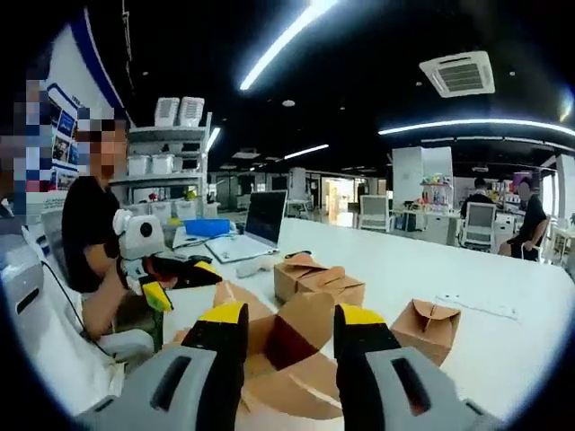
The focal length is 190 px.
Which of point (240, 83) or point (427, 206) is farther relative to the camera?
point (427, 206)

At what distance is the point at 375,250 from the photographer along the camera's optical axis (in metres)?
0.781

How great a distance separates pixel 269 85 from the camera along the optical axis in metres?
2.391

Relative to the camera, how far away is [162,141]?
2.025 meters

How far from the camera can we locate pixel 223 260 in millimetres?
645

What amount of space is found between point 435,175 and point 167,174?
4.444m

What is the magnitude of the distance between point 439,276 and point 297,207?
5460 mm

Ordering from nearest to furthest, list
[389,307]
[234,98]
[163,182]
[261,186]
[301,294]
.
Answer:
1. [301,294]
2. [389,307]
3. [163,182]
4. [234,98]
5. [261,186]

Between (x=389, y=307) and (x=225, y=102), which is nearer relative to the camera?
(x=389, y=307)

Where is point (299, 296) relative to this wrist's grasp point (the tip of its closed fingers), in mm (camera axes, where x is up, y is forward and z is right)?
(-63, 134, 2)

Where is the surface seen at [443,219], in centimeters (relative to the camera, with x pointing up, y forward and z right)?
(-4.6, 222.4, 234.9)

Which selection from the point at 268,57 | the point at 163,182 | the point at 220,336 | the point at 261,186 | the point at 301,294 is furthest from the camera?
the point at 261,186

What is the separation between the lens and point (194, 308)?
354 mm

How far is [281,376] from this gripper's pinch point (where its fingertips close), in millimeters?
96

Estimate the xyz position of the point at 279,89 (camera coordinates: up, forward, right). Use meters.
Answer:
(2.015, 2.507, -0.173)

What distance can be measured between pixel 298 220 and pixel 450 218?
95.24 inches

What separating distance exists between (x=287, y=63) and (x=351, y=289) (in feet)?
8.579

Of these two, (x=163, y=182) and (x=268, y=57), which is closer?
(x=268, y=57)

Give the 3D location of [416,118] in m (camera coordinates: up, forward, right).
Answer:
(1.951, 2.795, 2.506)

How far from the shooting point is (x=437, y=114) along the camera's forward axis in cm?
232.8

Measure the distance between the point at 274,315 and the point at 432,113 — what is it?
3974mm

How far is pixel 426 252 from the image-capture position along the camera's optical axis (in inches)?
26.66

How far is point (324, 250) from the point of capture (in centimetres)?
81.8

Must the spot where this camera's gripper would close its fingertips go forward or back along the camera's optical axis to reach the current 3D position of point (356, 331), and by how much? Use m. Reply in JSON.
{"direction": "back", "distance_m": 0.055}

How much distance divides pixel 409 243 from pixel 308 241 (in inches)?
21.38

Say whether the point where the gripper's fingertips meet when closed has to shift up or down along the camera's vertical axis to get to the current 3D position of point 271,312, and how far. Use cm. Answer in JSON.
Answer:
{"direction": "down", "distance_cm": 8.3}

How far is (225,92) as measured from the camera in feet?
8.148
